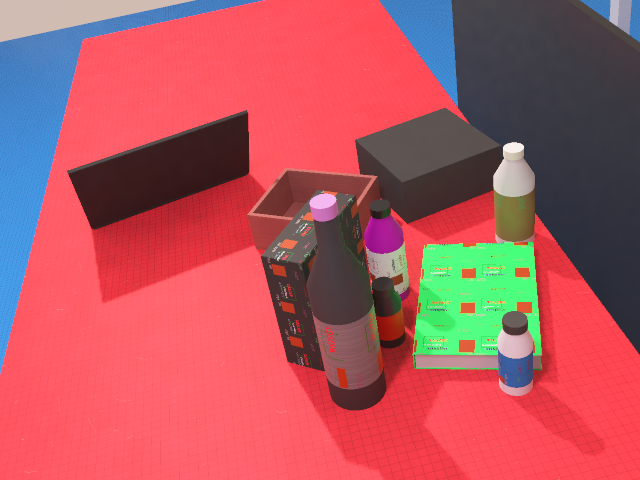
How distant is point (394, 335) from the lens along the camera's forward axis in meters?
1.074

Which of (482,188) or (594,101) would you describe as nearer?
(482,188)

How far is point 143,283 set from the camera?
130.4 centimetres

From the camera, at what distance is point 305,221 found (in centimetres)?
103.4

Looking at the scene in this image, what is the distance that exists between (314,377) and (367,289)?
0.209 m

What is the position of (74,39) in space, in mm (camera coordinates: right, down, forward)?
(-1612, -1316, 5107)

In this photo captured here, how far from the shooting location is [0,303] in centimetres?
284.0

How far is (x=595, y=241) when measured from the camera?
70.21 inches

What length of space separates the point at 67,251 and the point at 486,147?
0.771 m

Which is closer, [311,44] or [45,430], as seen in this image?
[45,430]

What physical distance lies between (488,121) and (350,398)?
1.593 meters

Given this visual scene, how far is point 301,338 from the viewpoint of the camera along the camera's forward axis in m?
1.050

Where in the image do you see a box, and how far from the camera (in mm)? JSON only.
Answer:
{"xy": [429, 163], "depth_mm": 1306}

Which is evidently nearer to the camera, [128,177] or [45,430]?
[45,430]

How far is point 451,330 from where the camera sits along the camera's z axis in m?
1.058

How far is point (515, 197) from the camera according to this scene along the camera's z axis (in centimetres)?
116.3

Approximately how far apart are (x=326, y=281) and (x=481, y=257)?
366mm

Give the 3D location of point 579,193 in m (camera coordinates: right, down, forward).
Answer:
(0.605, -0.108, 1.813)
